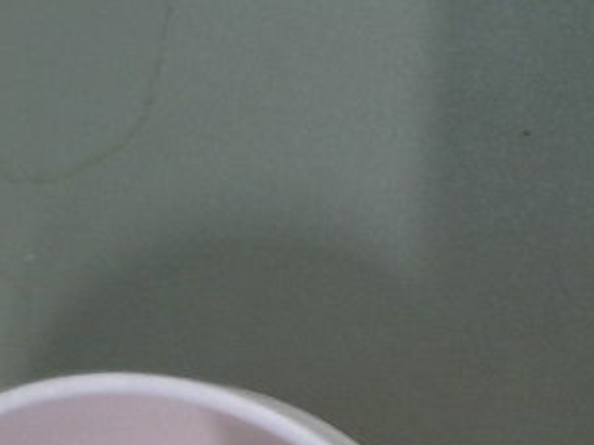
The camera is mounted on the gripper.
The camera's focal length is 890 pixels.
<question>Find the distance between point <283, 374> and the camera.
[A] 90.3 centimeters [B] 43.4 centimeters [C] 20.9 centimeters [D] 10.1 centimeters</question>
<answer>C</answer>
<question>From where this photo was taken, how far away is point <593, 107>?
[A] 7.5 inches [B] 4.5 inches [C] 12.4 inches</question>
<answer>A</answer>
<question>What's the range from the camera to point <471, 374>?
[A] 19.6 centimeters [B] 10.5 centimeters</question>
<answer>A</answer>
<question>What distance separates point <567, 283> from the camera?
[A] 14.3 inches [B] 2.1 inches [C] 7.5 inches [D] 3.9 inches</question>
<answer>C</answer>
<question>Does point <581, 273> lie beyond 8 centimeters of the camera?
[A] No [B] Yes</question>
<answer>B</answer>
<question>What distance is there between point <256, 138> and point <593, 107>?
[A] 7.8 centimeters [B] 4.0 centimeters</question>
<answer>A</answer>
